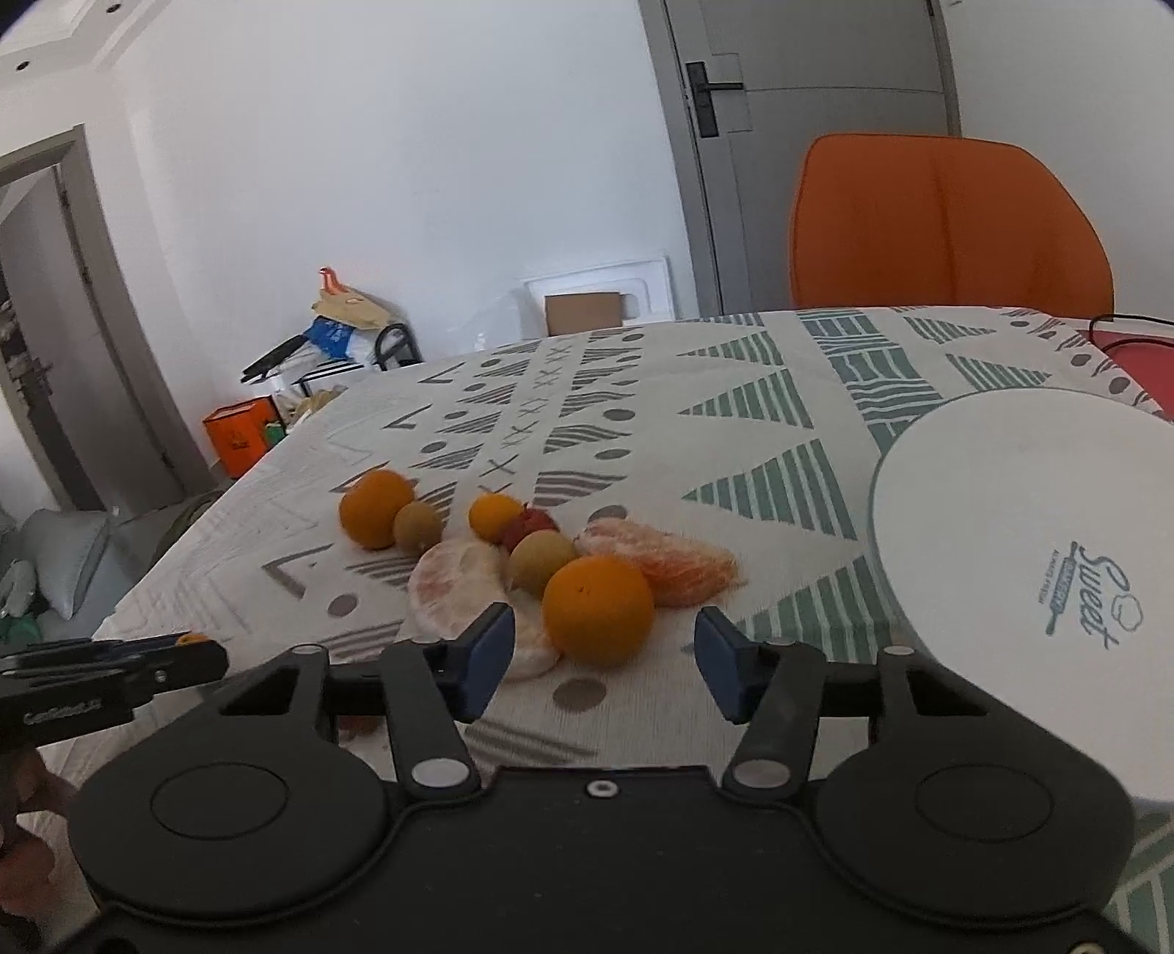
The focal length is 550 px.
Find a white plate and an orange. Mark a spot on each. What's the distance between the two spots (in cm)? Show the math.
White plate: pixel (1025, 511), depth ≈ 18.0 cm
Orange: pixel (596, 604), depth ≈ 17.5 cm
Offset across the image ≈ 18.1 cm
Depth offset = 18.0 - 17.5 = 0.5 cm
Total distance = √(offset across the image² + depth offset²) = √(18.1² + 0.5²) = 18.1 cm
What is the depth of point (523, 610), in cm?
21.0
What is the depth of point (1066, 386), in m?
0.253
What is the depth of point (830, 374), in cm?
31.7
